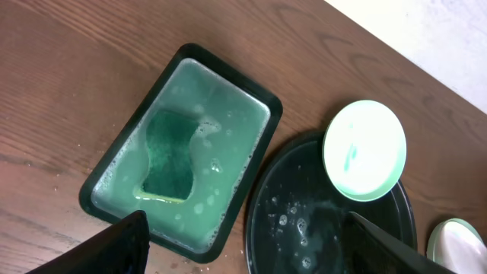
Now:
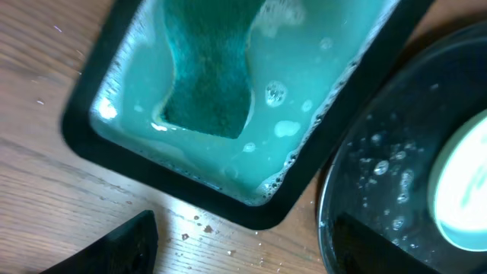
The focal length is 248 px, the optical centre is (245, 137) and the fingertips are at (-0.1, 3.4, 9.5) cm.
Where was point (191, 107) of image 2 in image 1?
[159, 182]
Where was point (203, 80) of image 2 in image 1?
[166, 166]
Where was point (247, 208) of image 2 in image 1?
[195, 254]
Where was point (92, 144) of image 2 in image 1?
[93, 209]
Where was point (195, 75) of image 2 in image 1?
[161, 164]
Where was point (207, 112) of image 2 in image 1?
[168, 184]
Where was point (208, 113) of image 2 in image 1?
[169, 184]
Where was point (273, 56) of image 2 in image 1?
[205, 154]
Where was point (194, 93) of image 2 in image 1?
[161, 174]
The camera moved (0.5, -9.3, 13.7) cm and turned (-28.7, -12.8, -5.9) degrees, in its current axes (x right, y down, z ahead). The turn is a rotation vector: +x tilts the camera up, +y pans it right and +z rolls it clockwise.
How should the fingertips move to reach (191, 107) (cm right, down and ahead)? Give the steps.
Same point in image 1: (159, 182)
Lens distortion: small
Without the rotation = (159, 182) rotated by (28.7, 12.8, 5.9) degrees = (219, 49)
Shift in y = 49 - 107 = -58 px
Pixels from centre = 49 - 137 = -88 px
Depth = (focal length * move down - pixels from centre * move ahead) / shift = (248 * (-9.3) - (-88) * 13.7) / (-58) = (-2306.4 - (-1205.6)) / (-58) = -1100.8 / (-58) = 19.0 cm
Right of the camera = (x - centre x) * depth / focal length = (191 - 245) * 19.0 / 248 = -4.1 cm
Down from the camera = (y - centre y) * depth / focal length = (107 - 137) * 19.0 / 248 = -2.3 cm
Offset = (right, down, depth) - fingertips = (-4.1, -2.3, 19.0) - (-0.1, 3.4, 9.5) = (-4.0, -5.7, 9.5) cm
If I closed now, would that point be between the fingertips? no
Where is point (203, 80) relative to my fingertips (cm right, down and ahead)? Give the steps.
Same point in image 1: (166, 166)
Lens distortion: small
Without the rotation = (166, 166) rotated by (28.7, 12.8, 5.9) degrees = (225, 32)
Shift in y = 32 - 80 = -48 px
Pixels from centre = 32 - 137 = -105 px
Depth = (focal length * move down - pixels from centre * move ahead) / shift = (248 * (-9.3) - (-105) * 13.7) / (-48) = (-2306.4 - (-1438.5)) / (-48) = -867.9 / (-48) = 18.1 cm
Right of the camera = (x - centre x) * depth / focal length = (203 - 245) * 18.1 / 248 = -3.1 cm
Down from the camera = (y - centre y) * depth / focal length = (80 - 137) * 18.1 / 248 = -4.2 cm
Offset = (right, down, depth) - fingertips = (-3.1, -4.2, 18.1) - (-0.1, 3.4, 9.5) = (-3.0, -7.6, 8.6) cm
If I closed now, would that point be between the fingertips? no
